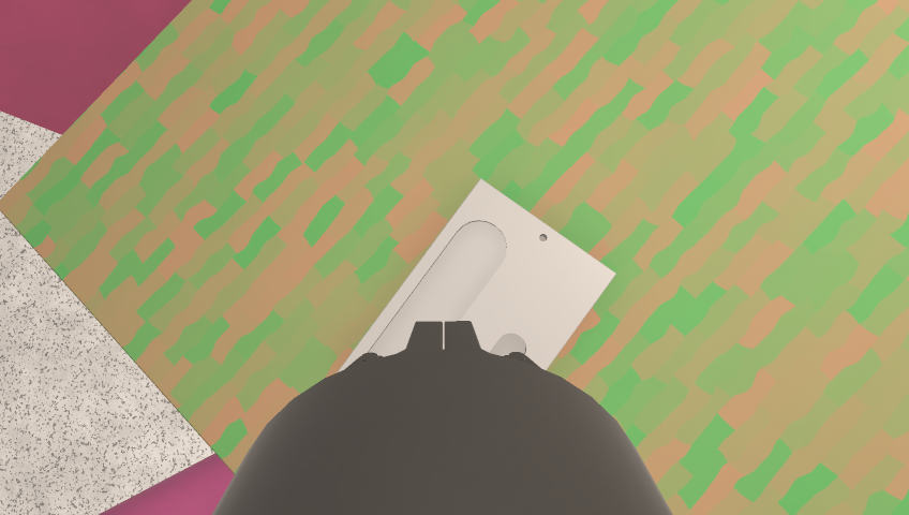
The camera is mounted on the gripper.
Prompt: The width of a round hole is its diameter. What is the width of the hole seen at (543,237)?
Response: Roughly 0.5cm.

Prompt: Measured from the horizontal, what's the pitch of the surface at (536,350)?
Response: Roughly 0°.

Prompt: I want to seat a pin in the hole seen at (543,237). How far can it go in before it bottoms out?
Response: Roughly 0.9cm.

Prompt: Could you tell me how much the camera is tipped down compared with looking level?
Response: Roughly 82°.

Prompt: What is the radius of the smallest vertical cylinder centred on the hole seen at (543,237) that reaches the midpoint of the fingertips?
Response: Roughly 7.2cm.

